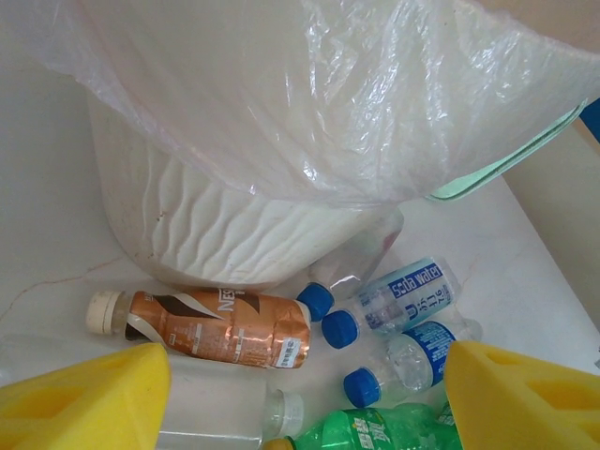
Question: Need to move the gripper away from the brownish bottle at (216,328) — which way sideways should it go?
Answer: Right.

Question: On the image's horizontal axis, does the brownish bottle at (216,328) fall left or right of the plastic liner at (328,103)?
Answer: Left.

Question: To reach the brownish bottle at (216,328), which is stationary, would the plastic liner at (328,103) move closer to the camera or farther from the camera?
Answer: Farther.

